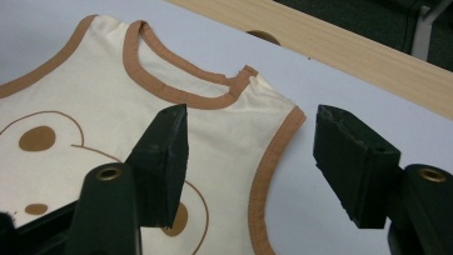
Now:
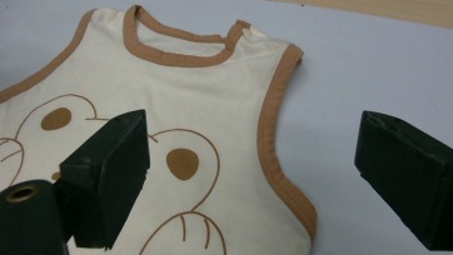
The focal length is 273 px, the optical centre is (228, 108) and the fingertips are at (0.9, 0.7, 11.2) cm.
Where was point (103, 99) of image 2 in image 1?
[93, 124]
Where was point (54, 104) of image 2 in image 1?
[36, 120]
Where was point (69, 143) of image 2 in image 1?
[50, 171]
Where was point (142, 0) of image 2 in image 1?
[146, 13]
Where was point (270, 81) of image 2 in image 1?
[270, 142]
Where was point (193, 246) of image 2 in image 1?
out of view
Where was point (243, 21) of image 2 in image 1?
[251, 68]
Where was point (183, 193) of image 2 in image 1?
[168, 250]
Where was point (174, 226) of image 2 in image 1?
out of view
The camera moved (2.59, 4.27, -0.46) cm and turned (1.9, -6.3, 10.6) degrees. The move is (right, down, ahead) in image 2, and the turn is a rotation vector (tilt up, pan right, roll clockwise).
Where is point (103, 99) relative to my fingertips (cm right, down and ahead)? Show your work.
Same point in image 1: (93, 124)
Lens distortion: small
Without the rotation = (93, 124) rotated by (-1.9, 6.3, -10.6) degrees = (134, 153)
Disparity in y = 153 - 99 = 54 px
Pixels from centre = 153 - 108 = 45 px
Depth = (focal length * move down - pixels from centre * move ahead) / disparity = (273 * 4.27 - 45 * (-0.46)) / 54 = (1165.71 - (-20.7)) / 54 = 1186.41 / 54 = 22.0 cm
Right of the camera = (x - centre x) * depth / focal length = (103 - 228) * 22.0 / 273 = -10.1 cm
Down from the camera = (y - centre y) * depth / focal length = (99 - 108) * 22.0 / 273 = -0.7 cm
Offset = (right, down, depth) - fingertips = (-10.1, -0.7, 22.0) - (0.9, 0.7, 11.2) = (-11.0, -1.4, 10.8) cm
Between the fingers? no
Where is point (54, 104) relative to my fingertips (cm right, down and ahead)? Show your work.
Same point in image 1: (36, 120)
Lens distortion: small
Without the rotation = (36, 120) rotated by (-1.9, 6.3, -10.6) degrees = (83, 158)
Disparity in y = 158 - 104 = 54 px
Pixels from centre = 158 - 108 = 50 px
Depth = (focal length * move down - pixels from centre * move ahead) / disparity = (273 * 4.27 - 50 * (-0.46)) / 54 = (1165.71 - (-23)) / 54 = 1188.71 / 54 = 22.0 cm
Right of the camera ~ -14.2 cm
Down from the camera ~ -0.3 cm
Offset = (right, down, depth) - fingertips = (-14.2, -0.3, 22.0) - (0.9, 0.7, 11.2) = (-15.1, -1.0, 10.8) cm
Between the fingers? no
